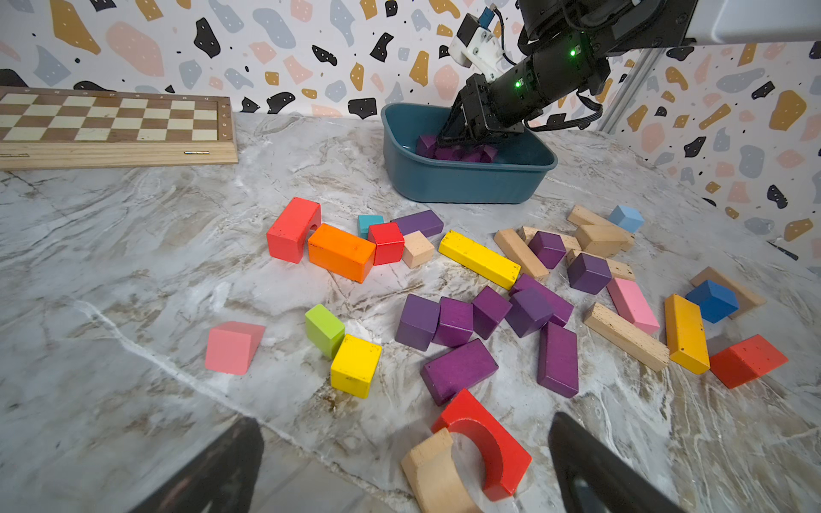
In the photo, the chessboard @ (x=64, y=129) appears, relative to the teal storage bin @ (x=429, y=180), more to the left.
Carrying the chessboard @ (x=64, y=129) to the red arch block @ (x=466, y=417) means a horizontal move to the right in the frame.
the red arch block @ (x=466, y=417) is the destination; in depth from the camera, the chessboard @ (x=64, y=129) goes closer
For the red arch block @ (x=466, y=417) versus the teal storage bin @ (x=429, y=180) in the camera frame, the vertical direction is down.
